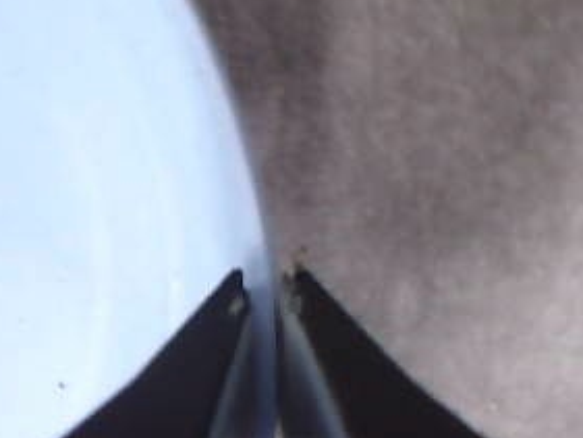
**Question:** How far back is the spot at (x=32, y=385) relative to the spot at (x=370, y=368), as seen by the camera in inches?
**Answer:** 3.0

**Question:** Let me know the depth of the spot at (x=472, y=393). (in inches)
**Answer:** 8.2

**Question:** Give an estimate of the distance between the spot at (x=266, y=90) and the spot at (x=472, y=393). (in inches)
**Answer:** 3.3

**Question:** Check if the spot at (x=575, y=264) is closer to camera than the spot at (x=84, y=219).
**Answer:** No

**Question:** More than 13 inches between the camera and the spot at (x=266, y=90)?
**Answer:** No

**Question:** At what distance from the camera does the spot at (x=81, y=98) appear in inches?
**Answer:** 6.4

